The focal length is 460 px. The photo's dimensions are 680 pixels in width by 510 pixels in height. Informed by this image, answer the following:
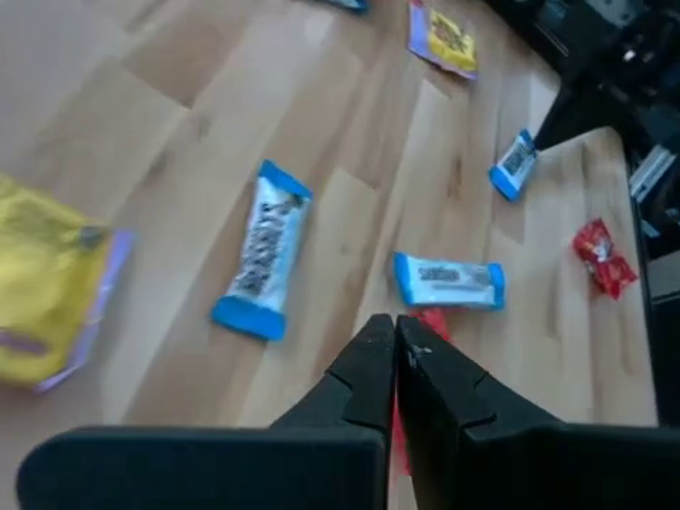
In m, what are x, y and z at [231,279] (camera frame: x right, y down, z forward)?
(-0.053, 0.012, 0.226)

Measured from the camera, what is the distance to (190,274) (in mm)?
216

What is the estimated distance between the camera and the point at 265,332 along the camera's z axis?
0.22 meters

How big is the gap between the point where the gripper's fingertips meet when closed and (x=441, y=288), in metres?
0.18

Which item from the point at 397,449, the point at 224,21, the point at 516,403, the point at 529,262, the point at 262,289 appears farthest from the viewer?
the point at 529,262

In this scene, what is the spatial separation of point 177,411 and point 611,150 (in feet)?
1.94

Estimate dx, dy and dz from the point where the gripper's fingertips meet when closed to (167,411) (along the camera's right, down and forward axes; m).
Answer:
(-0.084, 0.044, 0.080)

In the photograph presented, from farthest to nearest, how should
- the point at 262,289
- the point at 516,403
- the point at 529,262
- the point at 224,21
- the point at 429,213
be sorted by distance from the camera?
the point at 529,262 > the point at 429,213 > the point at 224,21 > the point at 262,289 > the point at 516,403

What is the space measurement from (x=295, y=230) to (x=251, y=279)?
3.7 cm

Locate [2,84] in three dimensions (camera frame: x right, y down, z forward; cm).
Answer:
(-14.6, -7.4, 20.2)

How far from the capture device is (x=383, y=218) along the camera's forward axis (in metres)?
0.30

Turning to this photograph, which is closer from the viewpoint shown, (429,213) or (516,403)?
(516,403)

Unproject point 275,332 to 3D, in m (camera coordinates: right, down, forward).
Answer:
(-0.030, 0.036, 0.217)

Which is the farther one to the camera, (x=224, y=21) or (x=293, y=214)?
(x=224, y=21)

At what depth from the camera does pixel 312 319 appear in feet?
0.79

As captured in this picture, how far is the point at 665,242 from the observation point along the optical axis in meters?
0.72

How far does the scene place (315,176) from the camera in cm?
28.0

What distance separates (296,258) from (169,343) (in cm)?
8.0

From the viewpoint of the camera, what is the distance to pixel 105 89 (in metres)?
0.23

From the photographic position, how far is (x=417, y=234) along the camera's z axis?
31.0cm

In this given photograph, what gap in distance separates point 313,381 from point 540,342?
0.653 feet

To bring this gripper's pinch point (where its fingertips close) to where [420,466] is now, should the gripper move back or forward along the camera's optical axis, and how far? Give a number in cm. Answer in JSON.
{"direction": "back", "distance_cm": 3.0}

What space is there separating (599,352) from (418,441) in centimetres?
37.0

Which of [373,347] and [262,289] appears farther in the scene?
[262,289]

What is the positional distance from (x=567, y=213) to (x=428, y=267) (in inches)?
9.06

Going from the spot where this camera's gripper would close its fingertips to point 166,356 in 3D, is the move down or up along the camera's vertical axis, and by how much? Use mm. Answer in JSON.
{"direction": "down", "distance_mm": 23}

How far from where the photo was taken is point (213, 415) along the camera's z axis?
0.20 meters
